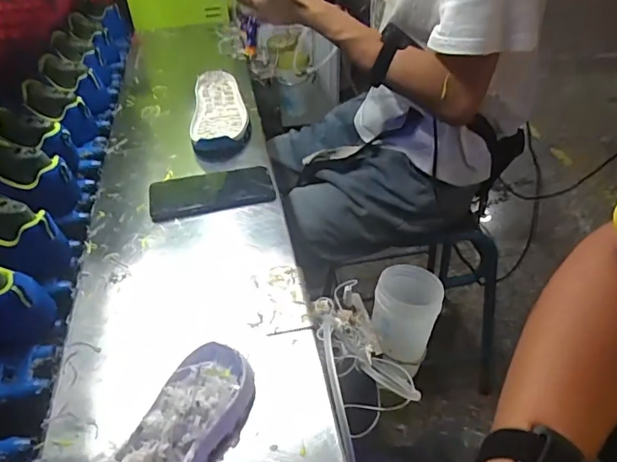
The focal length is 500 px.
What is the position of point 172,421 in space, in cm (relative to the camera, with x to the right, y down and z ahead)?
(-10.5, 14.8, 38.7)

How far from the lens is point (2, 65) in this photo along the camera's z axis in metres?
1.119

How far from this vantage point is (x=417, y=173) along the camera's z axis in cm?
83.3

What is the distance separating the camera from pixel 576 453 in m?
0.285

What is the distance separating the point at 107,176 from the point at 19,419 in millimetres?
341

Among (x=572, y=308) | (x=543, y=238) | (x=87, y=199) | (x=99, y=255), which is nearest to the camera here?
(x=572, y=308)

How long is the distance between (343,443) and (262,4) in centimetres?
59.5

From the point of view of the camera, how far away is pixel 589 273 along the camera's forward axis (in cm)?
37.0

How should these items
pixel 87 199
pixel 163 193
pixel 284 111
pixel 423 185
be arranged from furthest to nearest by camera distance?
pixel 284 111, pixel 423 185, pixel 87 199, pixel 163 193

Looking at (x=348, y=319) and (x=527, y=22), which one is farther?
(x=527, y=22)

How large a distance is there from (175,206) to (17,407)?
27.6cm

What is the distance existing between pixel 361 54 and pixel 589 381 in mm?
523

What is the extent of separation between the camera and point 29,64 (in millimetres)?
1130

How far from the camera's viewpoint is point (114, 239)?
1.979 ft

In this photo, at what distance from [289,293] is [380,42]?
37.9 centimetres

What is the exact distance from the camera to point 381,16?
78.1 centimetres

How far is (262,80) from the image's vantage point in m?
1.078

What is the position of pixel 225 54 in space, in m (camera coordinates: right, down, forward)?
(-0.172, -0.368, 1.042)

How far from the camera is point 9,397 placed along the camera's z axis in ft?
1.612

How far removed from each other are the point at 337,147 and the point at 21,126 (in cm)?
51.6

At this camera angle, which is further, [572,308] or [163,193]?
[163,193]

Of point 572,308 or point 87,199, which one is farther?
point 87,199

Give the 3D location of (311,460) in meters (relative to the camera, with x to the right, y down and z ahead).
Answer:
(0.003, 0.177, 0.386)
